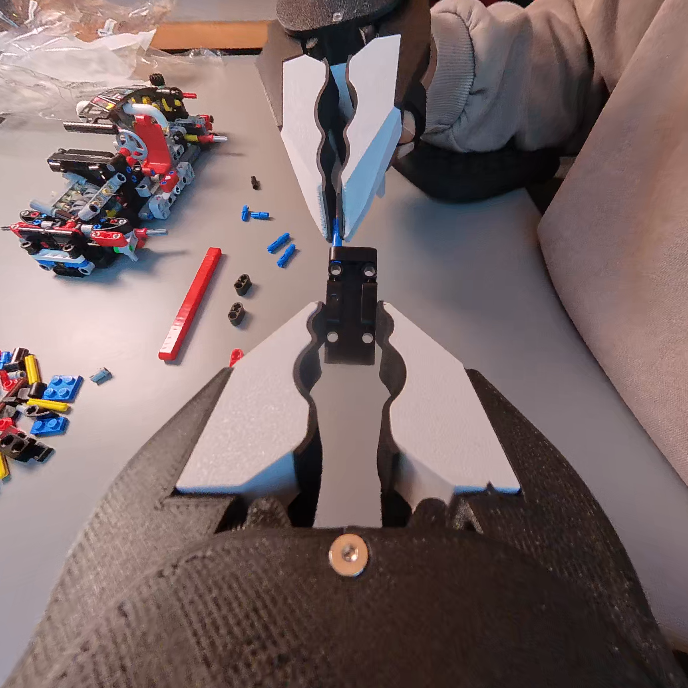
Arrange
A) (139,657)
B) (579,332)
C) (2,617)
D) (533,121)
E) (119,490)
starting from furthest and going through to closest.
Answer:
(533,121), (579,332), (2,617), (119,490), (139,657)

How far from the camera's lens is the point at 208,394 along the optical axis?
86 millimetres

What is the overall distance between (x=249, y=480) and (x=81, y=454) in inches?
7.00

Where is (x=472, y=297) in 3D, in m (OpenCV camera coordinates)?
(0.097, -0.036, 0.239)

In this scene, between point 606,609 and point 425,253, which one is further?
point 425,253

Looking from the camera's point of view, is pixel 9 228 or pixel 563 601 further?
pixel 9 228

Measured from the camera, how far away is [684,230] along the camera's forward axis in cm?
16.2

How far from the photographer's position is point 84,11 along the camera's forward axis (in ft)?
1.378

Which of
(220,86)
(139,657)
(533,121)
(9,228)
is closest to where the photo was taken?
(139,657)

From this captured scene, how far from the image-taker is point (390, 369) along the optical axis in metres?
0.104

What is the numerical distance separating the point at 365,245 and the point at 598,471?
0.217 meters

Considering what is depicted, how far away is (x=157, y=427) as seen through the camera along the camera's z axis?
193 millimetres

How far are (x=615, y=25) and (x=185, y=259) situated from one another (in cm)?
38.6

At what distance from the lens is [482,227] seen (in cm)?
28.0

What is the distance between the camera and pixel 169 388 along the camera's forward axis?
0.205 meters

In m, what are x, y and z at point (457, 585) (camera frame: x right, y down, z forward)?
(0.017, 0.035, 0.048)

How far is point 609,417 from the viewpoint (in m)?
0.190

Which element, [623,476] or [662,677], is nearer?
[662,677]

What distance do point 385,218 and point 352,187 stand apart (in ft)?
0.489

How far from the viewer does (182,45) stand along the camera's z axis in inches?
19.02

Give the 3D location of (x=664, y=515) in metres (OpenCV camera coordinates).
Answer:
(0.164, 0.087, 0.163)

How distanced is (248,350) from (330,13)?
192mm

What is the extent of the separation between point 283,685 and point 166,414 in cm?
18.5
